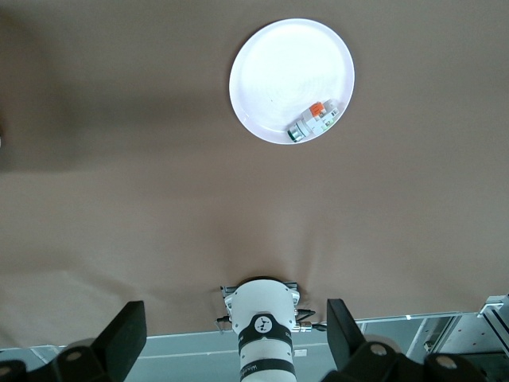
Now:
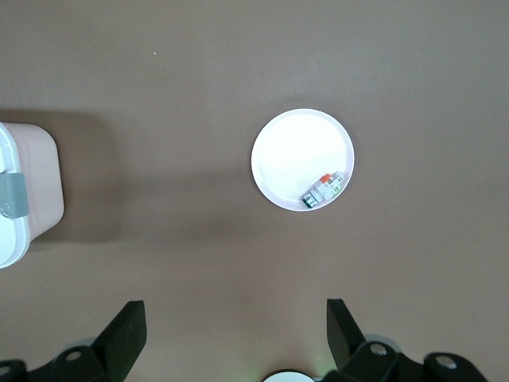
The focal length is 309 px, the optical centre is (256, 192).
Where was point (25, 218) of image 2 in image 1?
out of view
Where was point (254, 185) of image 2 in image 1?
[233, 114]
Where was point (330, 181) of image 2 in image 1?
[322, 114]
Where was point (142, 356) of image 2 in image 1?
[124, 269]
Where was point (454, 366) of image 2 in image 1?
on the gripper
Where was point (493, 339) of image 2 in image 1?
[446, 252]
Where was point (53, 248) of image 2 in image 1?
[2, 177]
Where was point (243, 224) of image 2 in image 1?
[220, 154]
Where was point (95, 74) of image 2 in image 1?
out of view
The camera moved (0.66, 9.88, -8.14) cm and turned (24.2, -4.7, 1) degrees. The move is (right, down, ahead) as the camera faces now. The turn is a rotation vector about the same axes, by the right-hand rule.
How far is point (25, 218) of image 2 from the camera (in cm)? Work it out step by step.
Same point in image 1: out of view, so can't triangulate
Depth by eye ≈ 45.0 cm
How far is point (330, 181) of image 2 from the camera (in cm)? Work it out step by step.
Same point in image 1: (322, 114)
Lens distortion: small
Corrected for the turn = (322, 114) rotated by (-24.2, 4.7, -1) degrees = (348, 245)
Parallax in y = 245 − 181 = 64 px
Pixels from centre = 245 − 192 = 53 px
Depth = (focal length × move down − pixels from centre × move ahead) / parallax = (309 × 9.88 − 53 × (-8.14)) / 64 = (3052.92 − (-431.42)) / 64 = 3484.34 / 64 = 54.4 cm
